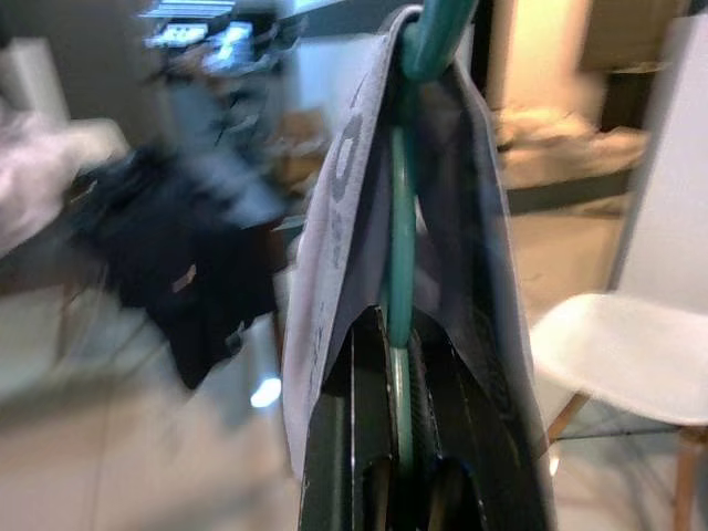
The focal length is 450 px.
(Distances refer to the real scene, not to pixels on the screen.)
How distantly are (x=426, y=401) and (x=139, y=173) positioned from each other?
2.823 ft

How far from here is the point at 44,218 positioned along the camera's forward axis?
2.874 ft

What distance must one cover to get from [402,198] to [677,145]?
45.60 inches

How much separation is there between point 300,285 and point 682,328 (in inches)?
40.13

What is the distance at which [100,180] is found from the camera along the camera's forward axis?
2.541ft

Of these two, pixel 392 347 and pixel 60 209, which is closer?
pixel 392 347

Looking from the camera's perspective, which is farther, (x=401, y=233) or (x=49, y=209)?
(x=49, y=209)

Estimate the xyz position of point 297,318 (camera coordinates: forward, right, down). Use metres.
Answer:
(0.139, -0.018, 0.018)

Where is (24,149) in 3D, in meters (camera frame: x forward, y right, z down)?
(0.903, -0.668, -0.225)

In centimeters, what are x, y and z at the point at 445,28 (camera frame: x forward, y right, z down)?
(7.4, 1.5, -3.9)

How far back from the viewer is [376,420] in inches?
2.69

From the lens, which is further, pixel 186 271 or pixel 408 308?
pixel 186 271

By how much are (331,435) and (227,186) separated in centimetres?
92.7

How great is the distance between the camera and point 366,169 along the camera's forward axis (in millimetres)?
96

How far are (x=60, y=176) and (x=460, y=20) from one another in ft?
3.486

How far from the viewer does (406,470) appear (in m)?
0.066

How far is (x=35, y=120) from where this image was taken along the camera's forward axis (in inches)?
39.69

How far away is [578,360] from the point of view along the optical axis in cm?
82.6

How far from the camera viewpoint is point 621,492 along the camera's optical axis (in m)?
0.967

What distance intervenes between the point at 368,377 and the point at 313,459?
16 mm

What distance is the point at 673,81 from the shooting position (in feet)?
3.164
